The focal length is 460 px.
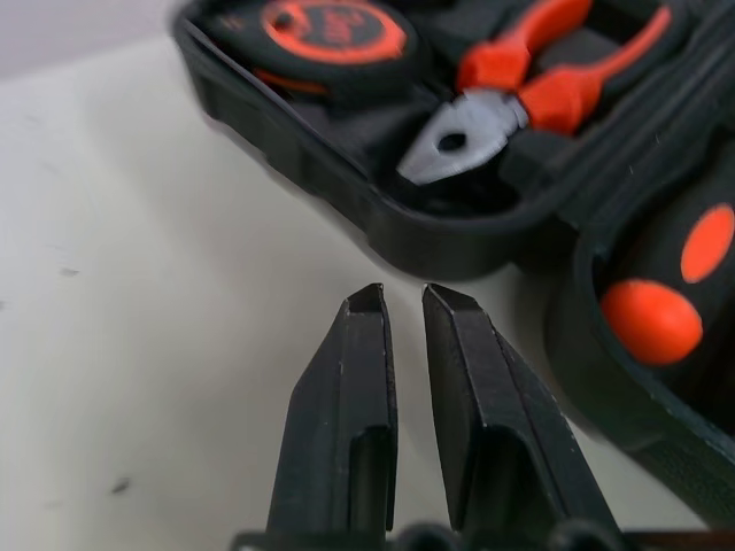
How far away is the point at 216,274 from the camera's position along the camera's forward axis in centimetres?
11.9

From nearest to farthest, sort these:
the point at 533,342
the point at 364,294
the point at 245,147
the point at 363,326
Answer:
the point at 363,326, the point at 364,294, the point at 533,342, the point at 245,147

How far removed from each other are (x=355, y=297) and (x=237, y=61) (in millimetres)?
85

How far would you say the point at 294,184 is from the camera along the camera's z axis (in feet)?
0.461

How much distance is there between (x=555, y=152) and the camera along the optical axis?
120mm

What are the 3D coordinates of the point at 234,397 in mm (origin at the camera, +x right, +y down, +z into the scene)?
(-29, 27, 100)

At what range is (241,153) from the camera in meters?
0.147

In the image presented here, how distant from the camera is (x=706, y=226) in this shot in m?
0.110

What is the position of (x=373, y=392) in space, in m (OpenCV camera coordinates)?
(0.001, 0.016, 0.062)

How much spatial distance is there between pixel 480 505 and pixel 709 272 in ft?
0.270

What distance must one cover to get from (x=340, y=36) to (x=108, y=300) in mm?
102

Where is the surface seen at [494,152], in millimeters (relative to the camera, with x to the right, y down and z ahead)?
(35, -34, 124)

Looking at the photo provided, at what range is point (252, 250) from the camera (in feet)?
0.410

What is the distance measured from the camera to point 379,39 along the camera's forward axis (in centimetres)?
14.1

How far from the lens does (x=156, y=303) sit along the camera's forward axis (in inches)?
4.45

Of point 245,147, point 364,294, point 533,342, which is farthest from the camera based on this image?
point 245,147

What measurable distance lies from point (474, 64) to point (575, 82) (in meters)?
0.031

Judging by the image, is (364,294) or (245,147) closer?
(364,294)

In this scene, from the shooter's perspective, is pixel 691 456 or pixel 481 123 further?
pixel 481 123

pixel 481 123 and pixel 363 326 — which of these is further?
pixel 481 123

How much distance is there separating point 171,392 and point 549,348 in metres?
0.089

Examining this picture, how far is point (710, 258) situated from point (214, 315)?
0.394 ft

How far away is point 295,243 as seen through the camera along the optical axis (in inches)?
5.02
